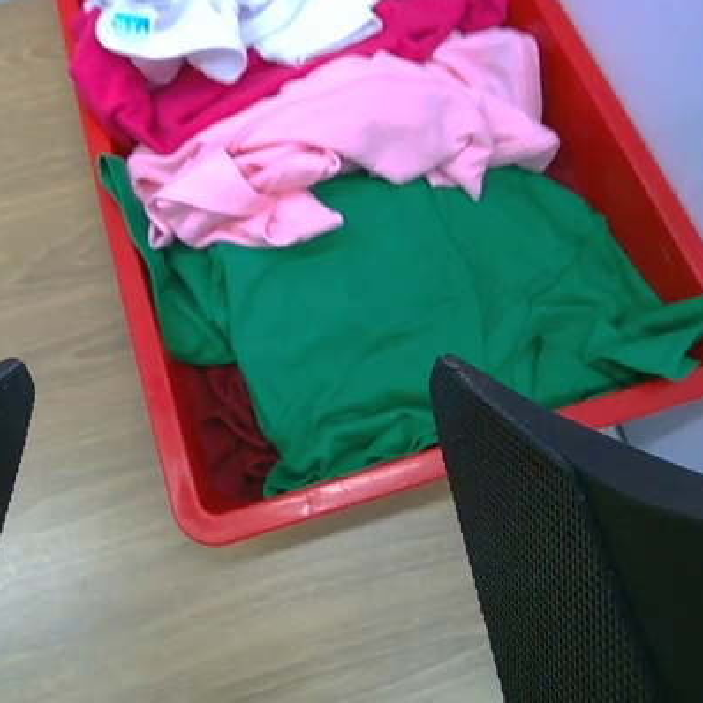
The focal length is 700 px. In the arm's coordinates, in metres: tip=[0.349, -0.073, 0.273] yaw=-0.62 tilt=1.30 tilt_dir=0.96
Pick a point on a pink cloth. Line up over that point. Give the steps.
Pink cloth: at (447, 119)
Going straight down, the gripper lands at: (260, 492)
Gap right in the picture ≈ 0.104 m
Gap up in the picture ≈ 0.191 m
Picture right, in the arm's axes = (cos(yaw), sin(yaw)) = (cos(-0.62), sin(-0.62)) = (0.814, -0.581)
Picture up, in the arm's axes = (-sin(yaw), cos(yaw)) = (0.581, 0.814)
Move = gap right × picture right + gap up × picture up = 0.104 × (0.814, -0.581) + 0.191 × (0.581, 0.814) = (0.196, 0.095) m
Goal = tip + move = (0.349, -0.073) + (0.196, 0.095) = (0.545, 0.022) m
Length of the move = √(0.196² + 0.095²) = 0.218 m
Lined up to begin with (within 0.02 m)? 0.218 ≥ 0.02, so no
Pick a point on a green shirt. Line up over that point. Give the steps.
Green shirt: at (514, 283)
Going straight down, the gripper lands at: (260, 492)
Gap right in the picture ≈ 0.138 m
Gap up in the picture ≈ 0.110 m
Picture right, in the arm's axes = (cos(yaw), sin(yaw)) = (cos(-0.62), sin(-0.62)) = (0.814, -0.581)
Picture up, in the arm's axes = (-sin(yaw), cos(yaw)) = (0.581, 0.814)
Move = gap right × picture right + gap up × picture up = 0.138 × (0.814, -0.581) + 0.110 × (0.581, 0.814) = (0.176, 0.009) m
Goal = tip + move = (0.349, -0.073) + (0.176, 0.009) = (0.525, -0.064) m
Length of the move = √(0.176² + 0.009²) = 0.176 m
Lined up to begin with (within 0.02 m)? 0.176 ≥ 0.02, so no
